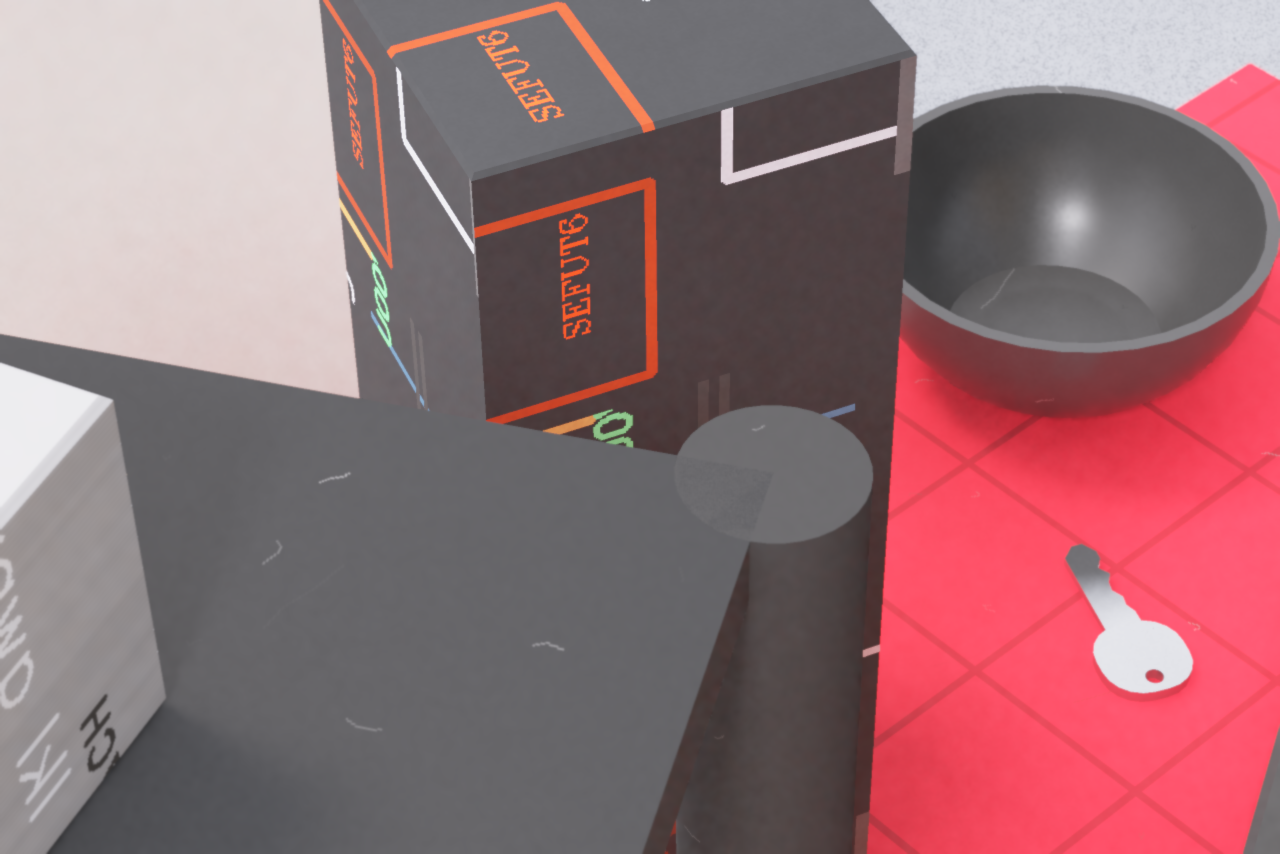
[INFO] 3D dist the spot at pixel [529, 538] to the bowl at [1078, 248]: 45 centimeters.
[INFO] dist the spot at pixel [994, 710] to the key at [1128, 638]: 3 centimeters.
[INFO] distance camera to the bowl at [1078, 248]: 72 centimeters.
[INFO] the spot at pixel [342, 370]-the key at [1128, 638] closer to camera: The key at [1128, 638].
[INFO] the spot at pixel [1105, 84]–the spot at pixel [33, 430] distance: 184 centimeters.
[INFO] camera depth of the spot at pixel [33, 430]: 24 centimeters.
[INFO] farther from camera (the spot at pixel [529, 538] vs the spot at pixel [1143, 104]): The spot at pixel [1143, 104].
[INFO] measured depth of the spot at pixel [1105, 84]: 203 centimeters.
